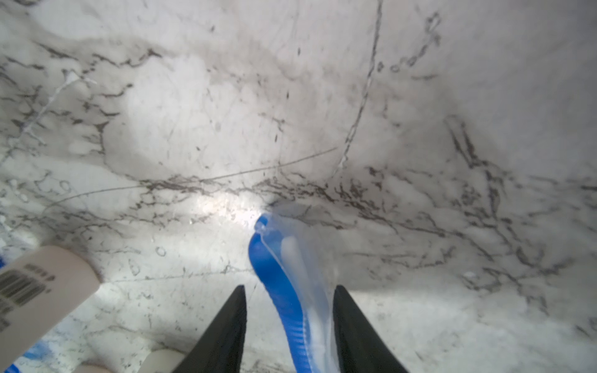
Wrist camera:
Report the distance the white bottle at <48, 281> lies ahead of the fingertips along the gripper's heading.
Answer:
7 mm
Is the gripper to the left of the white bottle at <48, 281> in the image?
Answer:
no
